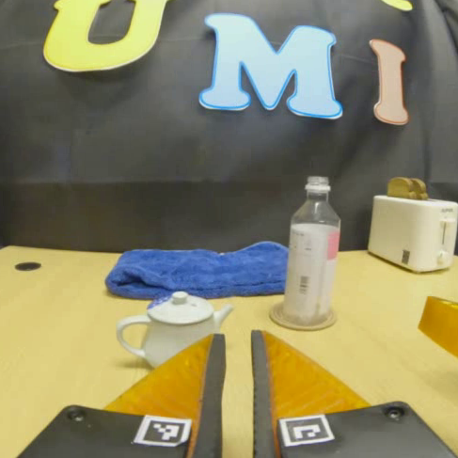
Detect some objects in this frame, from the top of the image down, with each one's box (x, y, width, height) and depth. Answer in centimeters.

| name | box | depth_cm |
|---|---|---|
| blue letter M | [199, 13, 143, 105] | 70.8 |
| clear plastic bottle | [276, 176, 64, 152] | 34.2 |
| blue towel | [106, 242, 182, 58] | 53.0 |
| white teapot | [117, 292, 116, 76] | 23.0 |

